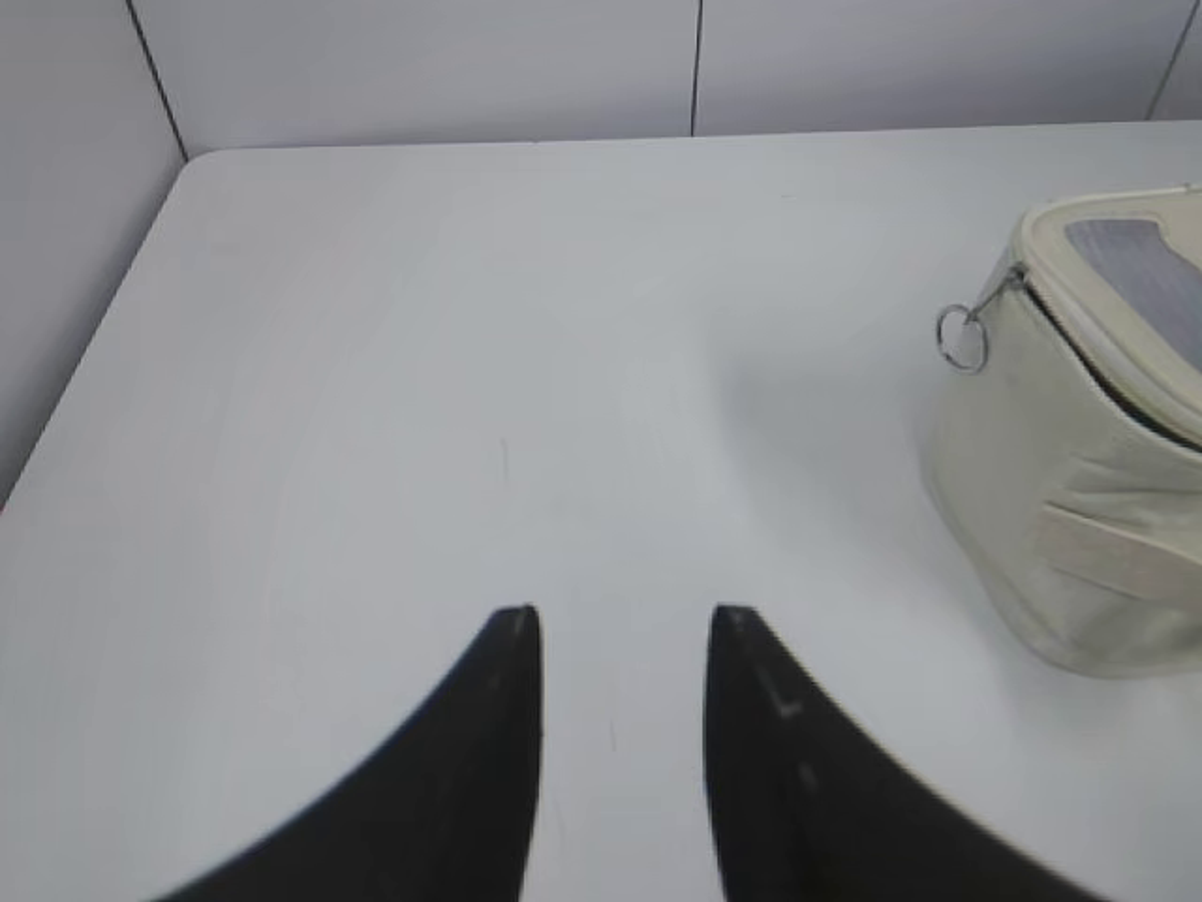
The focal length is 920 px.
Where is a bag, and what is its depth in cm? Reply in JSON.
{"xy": [1099, 489], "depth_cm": 32.8}
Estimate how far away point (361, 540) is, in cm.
41.6
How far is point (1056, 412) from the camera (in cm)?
33.5
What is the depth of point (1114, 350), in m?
0.31
